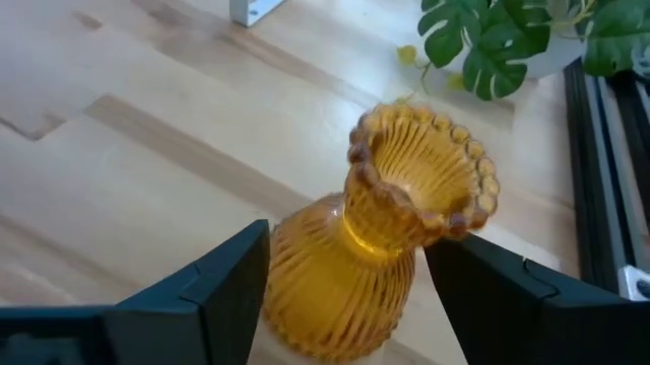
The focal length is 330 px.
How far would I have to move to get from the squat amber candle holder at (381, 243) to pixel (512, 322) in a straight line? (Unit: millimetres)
A straight line from the squat amber candle holder at (381, 243) to pixel (512, 322) would be 35 millimeters long.
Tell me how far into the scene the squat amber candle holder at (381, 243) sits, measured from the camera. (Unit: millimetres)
The distance from the camera to the squat amber candle holder at (381, 243) is 89 millimeters.
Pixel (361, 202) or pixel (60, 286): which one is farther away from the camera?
Between pixel (361, 202) and pixel (60, 286), the object deeper in the scene is pixel (60, 286).
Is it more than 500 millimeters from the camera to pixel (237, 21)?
no
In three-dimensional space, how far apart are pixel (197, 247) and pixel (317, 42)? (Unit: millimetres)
The distance separating pixel (197, 247) and pixel (317, 42) is roughly 170 millimeters.
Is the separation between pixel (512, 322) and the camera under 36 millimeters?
no
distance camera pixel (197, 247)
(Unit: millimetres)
The depth of pixel (197, 247) is 142 millimeters.
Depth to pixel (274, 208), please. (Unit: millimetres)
The range from the camera to pixel (274, 208) is 157 millimeters.
